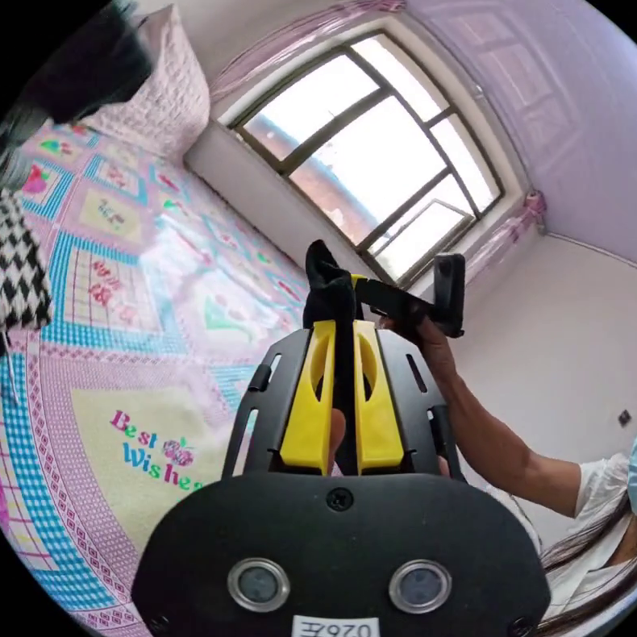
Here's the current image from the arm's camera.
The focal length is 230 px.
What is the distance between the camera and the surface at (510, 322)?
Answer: 5.5 feet
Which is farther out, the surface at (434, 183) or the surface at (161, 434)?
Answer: the surface at (434, 183)
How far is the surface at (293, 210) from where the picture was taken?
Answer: 5.3 feet
